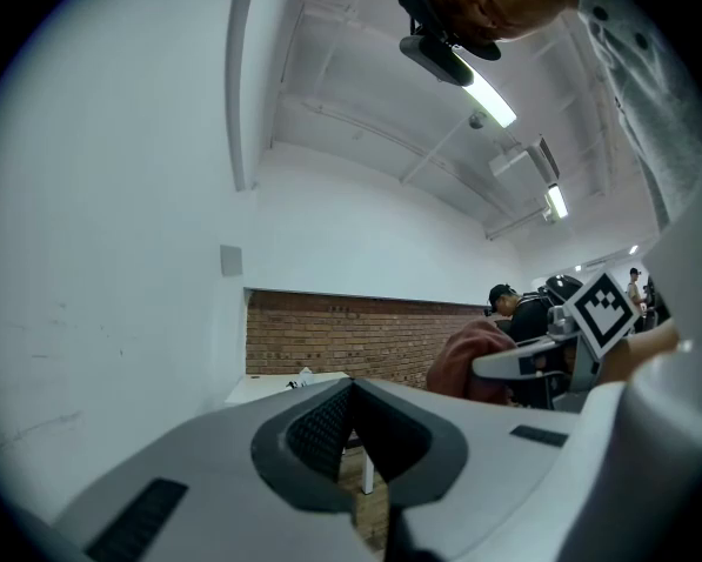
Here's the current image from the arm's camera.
Quick one: depth of the cloth @ <460, 353>? Use a full sentence. Answer: The cloth @ <460, 353> appears at a camera distance of 7.8 in.
please estimate depth for the surface at <403, 407>
Use a full sentence. Answer: The surface at <403, 407> lies at roughly 2.7 in from the camera.
Assess if the surface at <202, 340> is at a larger distance from the camera than the surface at <249, 301>. True or false? Answer: False
